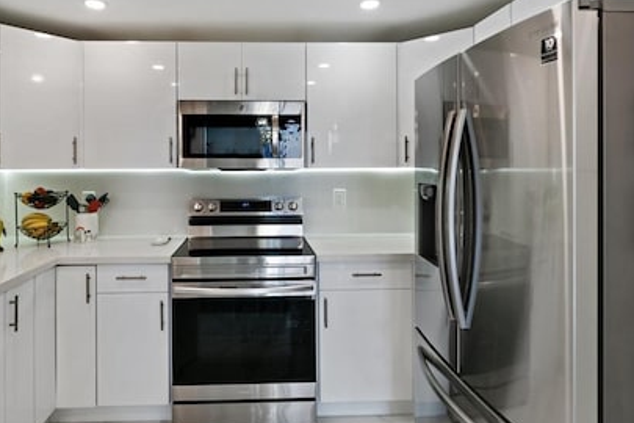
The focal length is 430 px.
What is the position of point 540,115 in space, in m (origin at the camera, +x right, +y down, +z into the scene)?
(0.57, -0.26, 1.16)

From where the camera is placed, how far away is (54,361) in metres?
2.27

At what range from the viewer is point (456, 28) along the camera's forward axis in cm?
286

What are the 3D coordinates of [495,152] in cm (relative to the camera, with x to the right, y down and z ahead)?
(52, -18, 133)

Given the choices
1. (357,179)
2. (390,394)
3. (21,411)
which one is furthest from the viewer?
(357,179)

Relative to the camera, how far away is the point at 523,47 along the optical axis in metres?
1.19

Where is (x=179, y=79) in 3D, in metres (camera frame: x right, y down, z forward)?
(-0.87, -0.83, 2.54)

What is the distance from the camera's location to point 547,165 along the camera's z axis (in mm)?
1163

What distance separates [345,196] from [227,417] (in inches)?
60.7

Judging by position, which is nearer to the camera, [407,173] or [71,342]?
[71,342]

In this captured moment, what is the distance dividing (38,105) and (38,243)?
0.87m

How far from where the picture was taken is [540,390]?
1254 millimetres

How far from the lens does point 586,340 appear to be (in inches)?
45.8

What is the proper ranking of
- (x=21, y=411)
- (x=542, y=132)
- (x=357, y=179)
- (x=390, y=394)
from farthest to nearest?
(x=357, y=179) → (x=390, y=394) → (x=21, y=411) → (x=542, y=132)

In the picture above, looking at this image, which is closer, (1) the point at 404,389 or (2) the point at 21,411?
(2) the point at 21,411

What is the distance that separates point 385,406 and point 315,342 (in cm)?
61

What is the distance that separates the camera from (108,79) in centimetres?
249

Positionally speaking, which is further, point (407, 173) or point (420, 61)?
point (407, 173)

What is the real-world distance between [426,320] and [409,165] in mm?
1146

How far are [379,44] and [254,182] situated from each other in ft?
4.03

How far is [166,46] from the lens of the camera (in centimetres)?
252

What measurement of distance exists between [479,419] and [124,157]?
2247 millimetres

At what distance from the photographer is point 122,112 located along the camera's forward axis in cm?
253
